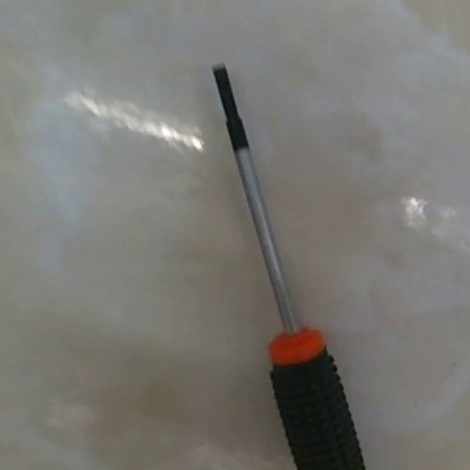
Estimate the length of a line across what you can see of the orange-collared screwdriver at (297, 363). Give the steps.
True size ~ 1.2 cm
Edge pixels: (272, 371), (330, 354)
Apparent size = sqrt((330 - 272)**2 + (371 - 354)**2) = 60 px
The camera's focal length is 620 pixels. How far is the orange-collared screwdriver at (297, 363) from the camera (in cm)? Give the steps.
Distance = focal length * true size / apparent size = 620 * 1.2 / 60 = 12.4 cm
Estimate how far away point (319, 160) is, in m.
0.117
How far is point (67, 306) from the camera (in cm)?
12.0
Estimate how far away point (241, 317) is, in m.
0.122
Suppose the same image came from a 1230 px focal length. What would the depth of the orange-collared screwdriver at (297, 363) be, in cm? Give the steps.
Distance = focal length * true size / apparent size = 1230 * 1.2 / 60 = 24.6 cm
